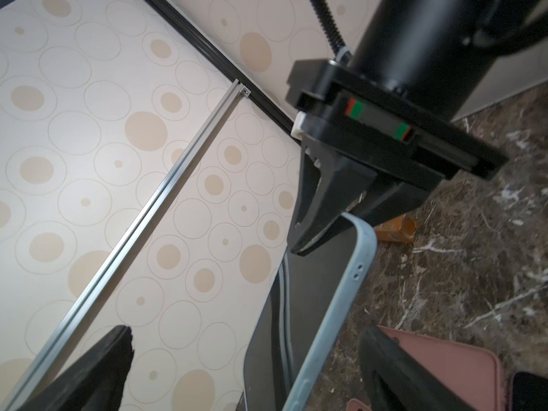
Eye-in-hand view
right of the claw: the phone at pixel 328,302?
Yes
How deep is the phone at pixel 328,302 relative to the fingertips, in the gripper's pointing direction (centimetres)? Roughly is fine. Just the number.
2
